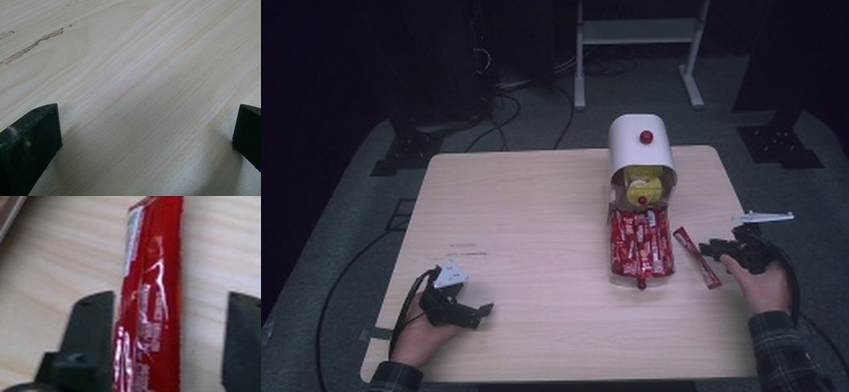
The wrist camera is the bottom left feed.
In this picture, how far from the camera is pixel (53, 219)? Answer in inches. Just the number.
7.2
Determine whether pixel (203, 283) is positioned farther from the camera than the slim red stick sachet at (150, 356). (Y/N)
Y.
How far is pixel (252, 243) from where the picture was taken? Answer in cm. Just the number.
16.1
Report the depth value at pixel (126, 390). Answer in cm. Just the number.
12.9
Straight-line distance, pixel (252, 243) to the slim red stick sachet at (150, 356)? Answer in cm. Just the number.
6.0
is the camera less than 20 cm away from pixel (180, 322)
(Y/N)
Y.
